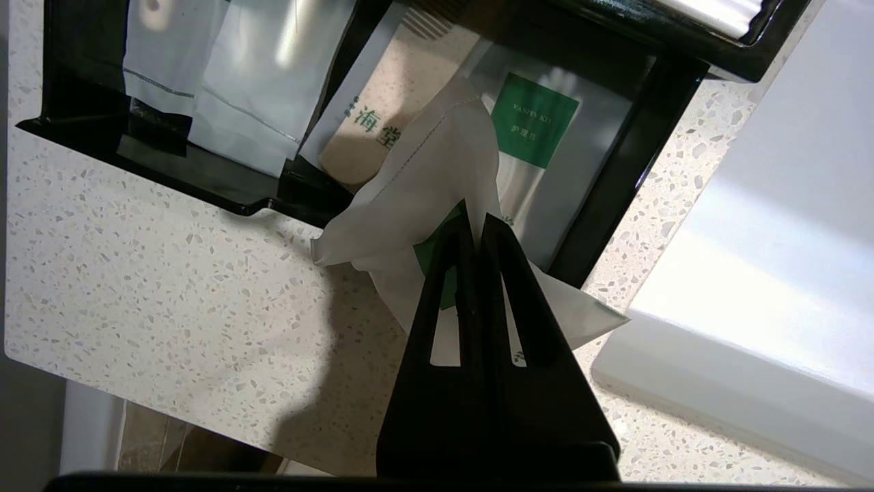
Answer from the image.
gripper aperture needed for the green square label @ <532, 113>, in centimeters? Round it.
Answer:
~3 cm
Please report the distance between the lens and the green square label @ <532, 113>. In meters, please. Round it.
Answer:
~0.17 m
